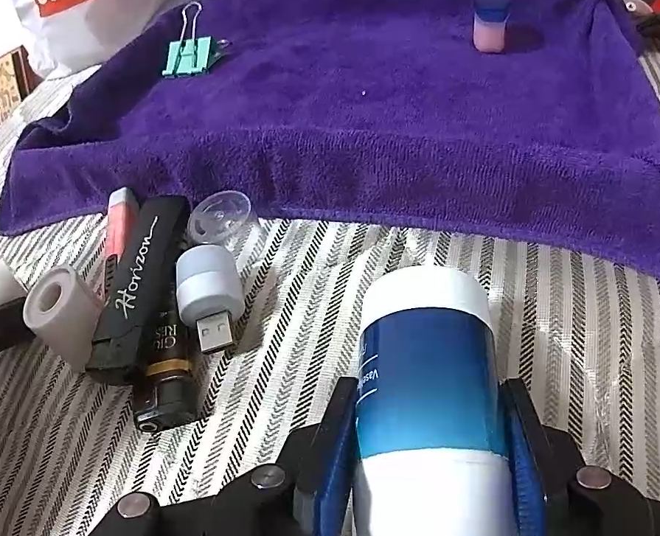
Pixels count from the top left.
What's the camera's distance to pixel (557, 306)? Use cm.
13.1 cm
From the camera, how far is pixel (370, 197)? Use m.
0.159 m
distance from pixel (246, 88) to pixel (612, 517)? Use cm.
26.9 cm
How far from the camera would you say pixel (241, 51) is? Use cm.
29.7 cm
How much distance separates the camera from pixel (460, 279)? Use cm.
10.9 cm
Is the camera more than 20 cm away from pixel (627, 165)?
no
